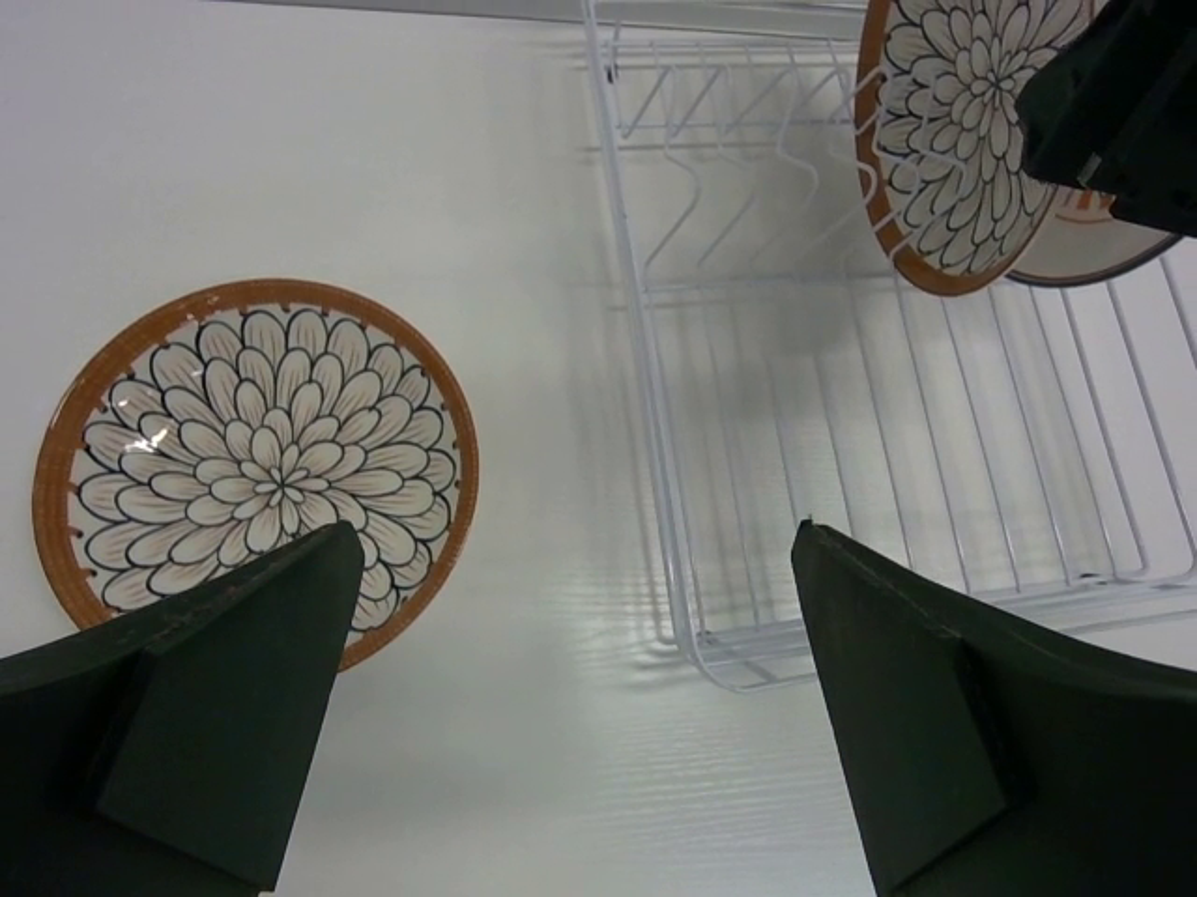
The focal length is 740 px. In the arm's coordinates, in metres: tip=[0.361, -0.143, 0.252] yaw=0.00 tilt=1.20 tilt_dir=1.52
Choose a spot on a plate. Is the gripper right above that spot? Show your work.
Plate: pixel (259, 412)
Going straight down, the gripper lands at: (523, 634)
Gap right in the image ~ -0.142 m
Gap up in the image ~ 0.112 m
Image right, in the arm's axes = (cos(yaw), sin(yaw)) = (cos(0.00), sin(0.00)) = (1.000, 0.000)
Image up, in the arm's axes = (-sin(yaw), cos(yaw)) = (0.000, 1.000)
Move = gap right * image right + gap up * image up = -0.142 * (1.000, 0.000) + 0.112 * (0.000, 1.000) = (-0.142, 0.112) m
New position = tip + move = (0.361, -0.143) + (-0.142, 0.112) = (0.219, -0.031) m
Distance to move = sqrt((-0.142)**2 + 0.112**2) = 0.181 m
Lined up (within 0.02 m)? 0.181 >= 0.02, so no
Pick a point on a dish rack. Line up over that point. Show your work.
Dish rack: pixel (999, 438)
Going straight down, the gripper lands at: (523, 634)
Gap right in the image ~ 0.282 m
Gap up in the image ~ 0.116 m
Image right, in the arm's axes = (cos(yaw), sin(yaw)) = (cos(0.00), sin(0.00)) = (1.000, 0.000)
Image up, in the arm's axes = (-sin(yaw), cos(yaw)) = (0.000, 1.000)
Move = gap right * image right + gap up * image up = 0.282 * (1.000, 0.000) + 0.116 * (0.000, 1.000) = (0.282, 0.116) m
New position = tip + move = (0.361, -0.143) + (0.282, 0.116) = (0.643, -0.027) m
Distance to move = sqrt(0.282**2 + 0.116**2) = 0.305 m
Lined up before moving (within 0.02 m)? 0.305 >= 0.02, so no
